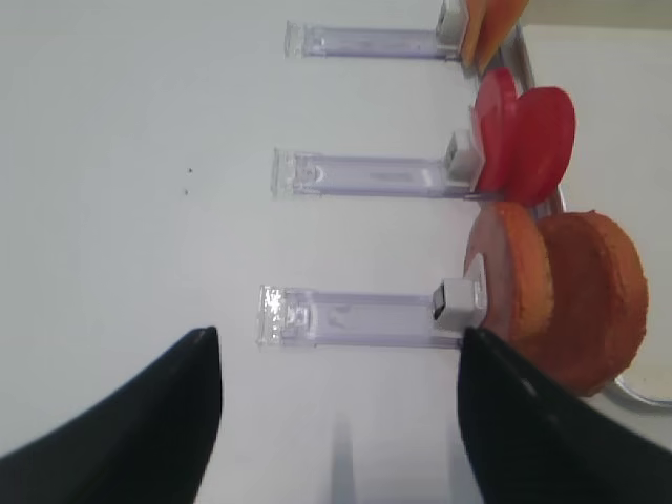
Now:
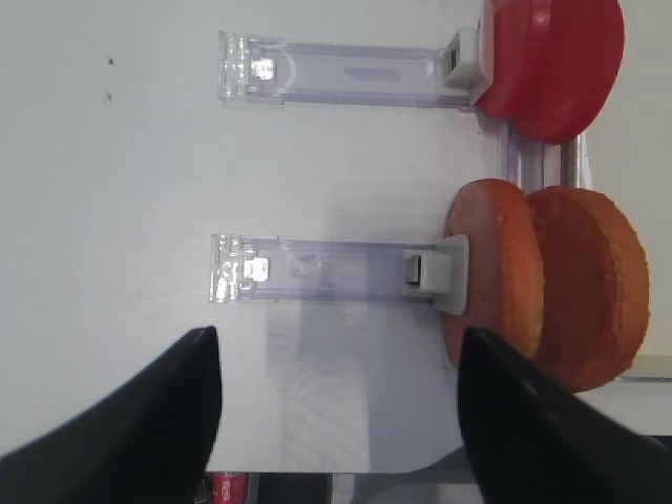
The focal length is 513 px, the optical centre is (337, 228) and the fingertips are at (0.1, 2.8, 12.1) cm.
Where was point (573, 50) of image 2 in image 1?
[540, 127]
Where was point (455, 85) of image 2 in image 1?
[457, 177]
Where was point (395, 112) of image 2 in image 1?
[411, 200]
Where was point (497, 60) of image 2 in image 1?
[485, 146]
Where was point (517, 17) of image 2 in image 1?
[494, 111]
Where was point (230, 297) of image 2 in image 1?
[273, 341]
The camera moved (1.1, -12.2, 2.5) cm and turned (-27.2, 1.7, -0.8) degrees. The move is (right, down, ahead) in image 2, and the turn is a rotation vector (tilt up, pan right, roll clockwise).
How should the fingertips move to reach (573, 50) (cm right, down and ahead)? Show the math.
Same point in image 1: (540, 127)
Lens distortion: small
With the camera's turn undone = (540, 127) rotated by (27.2, -1.7, 0.8) degrees = (574, -170)
Parallax in y = -170 - 50 = -220 px
Pixels from centre = -170 - 228 = -398 px
Depth = (focal length * move down - pixels from centre * move ahead) / parallax = (513 * (-12.2) - (-398) * 2.5) / (-220) = (-6258.6 - (-995)) / (-220) = -5263.6 / (-220) = 23.9 cm
Right of the camera = (x - centre x) * depth / focal length = (573 - 337) * 23.9 / 513 = 11.0 cm
Down from the camera = (y - centre y) * depth / focal length = (50 - 228) * 23.9 / 513 = -8.3 cm
Offset = (right, down, depth) - fingertips = (11.0, -8.3, 23.9) - (0.1, 2.8, 12.1) = (10.9, -11.1, 11.8) cm
Is that point where the fingertips would close? no
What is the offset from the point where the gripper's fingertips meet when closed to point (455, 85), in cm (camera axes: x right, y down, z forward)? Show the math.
Same point in image 1: (457, 177)
Lens distortion: small
With the camera's turn undone = (457, 177) rotated by (27.2, -1.7, 0.8) degrees = (464, -100)
Parallax in y = -100 - 85 = -185 px
Pixels from centre = -100 - 228 = -328 px
Depth = (focal length * move down - pixels from centre * move ahead) / parallax = (513 * (-12.2) - (-328) * 2.5) / (-185) = (-6258.6 - (-820)) / (-185) = -5438.6 / (-185) = 29.4 cm
Right of the camera = (x - centre x) * depth / focal length = (455 - 337) * 29.4 / 513 = 6.8 cm
Down from the camera = (y - centre y) * depth / focal length = (85 - 228) * 29.4 / 513 = -8.2 cm
Offset = (right, down, depth) - fingertips = (6.8, -8.2, 29.4) - (0.1, 2.8, 12.1) = (6.7, -11.0, 17.3) cm
Is that point where the fingertips would close? no
